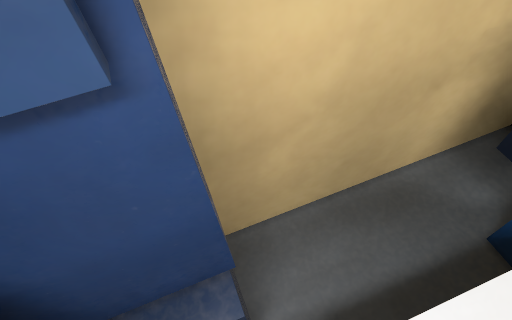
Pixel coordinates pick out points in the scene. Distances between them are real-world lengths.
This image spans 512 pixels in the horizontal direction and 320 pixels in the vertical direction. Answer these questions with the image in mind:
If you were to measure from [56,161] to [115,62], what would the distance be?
0.24 metres

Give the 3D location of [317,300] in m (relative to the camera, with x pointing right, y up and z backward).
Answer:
(0.407, -0.930, -2.063)

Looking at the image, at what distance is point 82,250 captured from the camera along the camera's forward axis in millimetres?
848

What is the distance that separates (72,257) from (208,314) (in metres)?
0.64

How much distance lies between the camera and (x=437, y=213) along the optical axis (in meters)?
2.37

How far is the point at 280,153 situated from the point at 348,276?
1.02m

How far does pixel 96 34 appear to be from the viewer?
1.479 feet

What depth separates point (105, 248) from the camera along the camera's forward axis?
0.88m

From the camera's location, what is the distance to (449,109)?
2.18 metres

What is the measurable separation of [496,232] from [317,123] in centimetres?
152.0

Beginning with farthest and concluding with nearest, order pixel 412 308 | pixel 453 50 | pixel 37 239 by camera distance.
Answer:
pixel 412 308, pixel 453 50, pixel 37 239

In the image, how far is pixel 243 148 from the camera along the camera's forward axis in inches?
65.54

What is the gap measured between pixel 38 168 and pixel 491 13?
6.671ft

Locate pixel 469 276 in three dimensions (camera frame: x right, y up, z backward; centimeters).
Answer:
(142.9, -78.0, -208.5)

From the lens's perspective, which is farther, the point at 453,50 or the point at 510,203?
the point at 510,203

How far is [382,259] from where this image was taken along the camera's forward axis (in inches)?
86.25

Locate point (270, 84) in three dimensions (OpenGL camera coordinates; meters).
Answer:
(0.065, 0.338, -1.393)

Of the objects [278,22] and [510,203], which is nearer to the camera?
[278,22]

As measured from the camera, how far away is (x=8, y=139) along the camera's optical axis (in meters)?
0.52

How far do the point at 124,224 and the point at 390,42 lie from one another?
1.38 meters

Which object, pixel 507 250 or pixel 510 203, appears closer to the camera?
pixel 507 250

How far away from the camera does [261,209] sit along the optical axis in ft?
7.46

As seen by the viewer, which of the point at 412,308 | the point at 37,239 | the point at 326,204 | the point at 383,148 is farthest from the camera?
the point at 326,204
